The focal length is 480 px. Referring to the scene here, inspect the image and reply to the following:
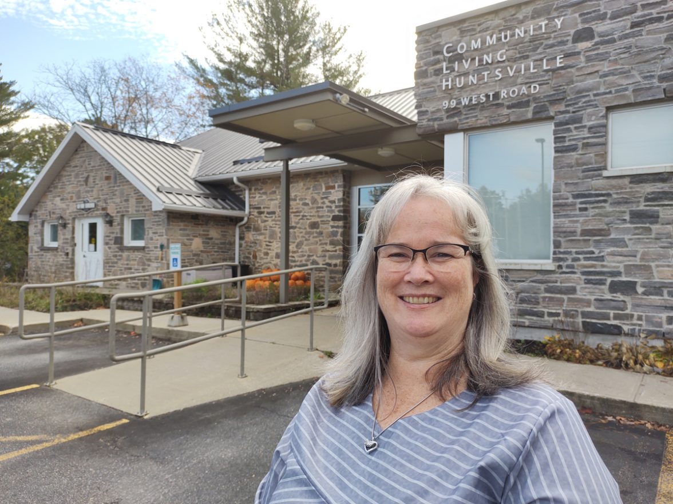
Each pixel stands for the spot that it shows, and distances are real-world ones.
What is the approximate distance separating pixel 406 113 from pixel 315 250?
12.4ft

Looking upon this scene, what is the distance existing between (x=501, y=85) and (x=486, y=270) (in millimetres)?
5552

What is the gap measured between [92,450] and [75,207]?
12.1 meters

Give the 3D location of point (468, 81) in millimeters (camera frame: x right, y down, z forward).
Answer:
(1809, -2334, 6531)

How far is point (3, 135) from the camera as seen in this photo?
24609 mm

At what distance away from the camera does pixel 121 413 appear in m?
4.22

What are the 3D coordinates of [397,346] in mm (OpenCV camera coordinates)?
(197, 305, 1536)

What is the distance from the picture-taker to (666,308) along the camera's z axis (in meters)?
5.21

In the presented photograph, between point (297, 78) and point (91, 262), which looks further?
point (297, 78)

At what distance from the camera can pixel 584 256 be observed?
571cm

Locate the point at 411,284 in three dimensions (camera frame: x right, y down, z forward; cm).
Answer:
(23, 10, 144)

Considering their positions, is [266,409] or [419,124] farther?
[419,124]

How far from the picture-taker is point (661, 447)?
11.1 ft

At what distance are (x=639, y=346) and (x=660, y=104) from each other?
2.71 m

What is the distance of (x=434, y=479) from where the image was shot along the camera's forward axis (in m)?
1.13

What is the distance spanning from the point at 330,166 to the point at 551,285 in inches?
240

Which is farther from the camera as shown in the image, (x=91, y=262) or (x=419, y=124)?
(x=91, y=262)

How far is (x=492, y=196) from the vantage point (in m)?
6.52

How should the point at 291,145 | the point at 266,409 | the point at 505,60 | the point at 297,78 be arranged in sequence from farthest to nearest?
1. the point at 297,78
2. the point at 291,145
3. the point at 505,60
4. the point at 266,409

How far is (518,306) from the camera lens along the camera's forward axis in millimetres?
6082

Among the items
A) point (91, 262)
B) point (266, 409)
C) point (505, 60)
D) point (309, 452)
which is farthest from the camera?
point (91, 262)

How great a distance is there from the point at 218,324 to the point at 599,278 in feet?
18.0

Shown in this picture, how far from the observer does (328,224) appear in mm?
11289
